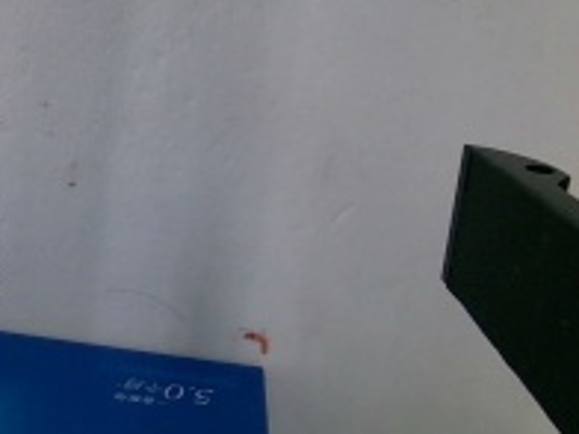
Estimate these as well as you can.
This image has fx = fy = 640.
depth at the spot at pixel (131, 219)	0.238 meters.
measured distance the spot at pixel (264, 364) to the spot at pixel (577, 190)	0.130 meters.
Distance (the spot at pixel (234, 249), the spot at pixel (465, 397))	0.105 meters.
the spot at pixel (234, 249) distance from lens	0.244 meters.
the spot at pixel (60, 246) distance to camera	0.238 meters.
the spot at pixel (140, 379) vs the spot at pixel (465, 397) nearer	The spot at pixel (140, 379).
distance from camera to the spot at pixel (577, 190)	0.250 meters.
